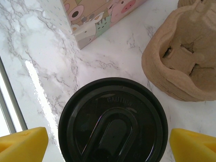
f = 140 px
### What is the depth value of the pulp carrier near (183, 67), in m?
0.195 meters

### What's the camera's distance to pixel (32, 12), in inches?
9.5 inches

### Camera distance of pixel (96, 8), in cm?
16.6 centimeters

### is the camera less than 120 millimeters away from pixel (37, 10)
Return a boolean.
false

